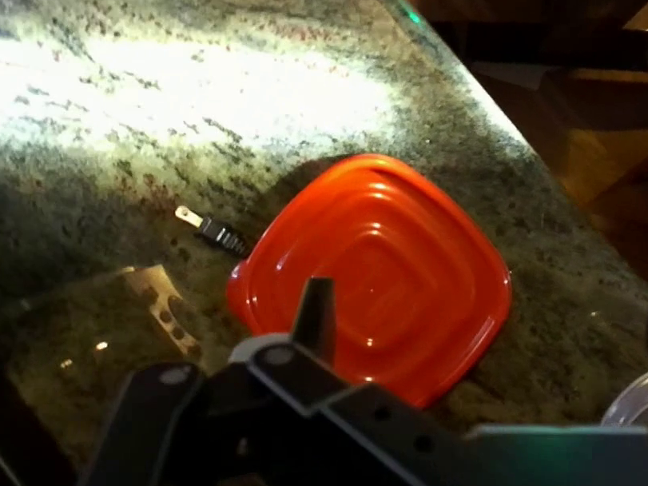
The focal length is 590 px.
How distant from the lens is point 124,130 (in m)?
0.42

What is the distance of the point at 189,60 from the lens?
406 mm

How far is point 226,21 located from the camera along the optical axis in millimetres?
397

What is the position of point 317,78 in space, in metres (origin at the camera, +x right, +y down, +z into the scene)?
(-0.004, -0.108, 0.386)

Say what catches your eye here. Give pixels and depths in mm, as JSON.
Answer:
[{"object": "red lid", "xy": [383, 268], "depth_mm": 380}, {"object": "black plug", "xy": [218, 234], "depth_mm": 392}]

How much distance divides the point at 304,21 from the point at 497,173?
0.523 ft

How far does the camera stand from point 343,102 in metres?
0.38

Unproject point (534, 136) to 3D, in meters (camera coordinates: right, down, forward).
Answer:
(0.434, -0.221, 1.174)

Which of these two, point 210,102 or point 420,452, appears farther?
point 210,102

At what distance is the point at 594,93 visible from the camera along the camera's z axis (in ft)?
3.73

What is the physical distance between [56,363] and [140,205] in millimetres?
138

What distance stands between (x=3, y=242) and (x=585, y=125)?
3.474 ft

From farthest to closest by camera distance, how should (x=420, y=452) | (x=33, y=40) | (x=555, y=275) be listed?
(x=33, y=40) → (x=555, y=275) → (x=420, y=452)

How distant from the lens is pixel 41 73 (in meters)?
0.43

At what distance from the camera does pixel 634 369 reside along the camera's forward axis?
354mm

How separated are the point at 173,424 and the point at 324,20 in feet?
1.09

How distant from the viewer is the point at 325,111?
38.6 centimetres

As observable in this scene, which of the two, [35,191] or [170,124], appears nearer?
[170,124]
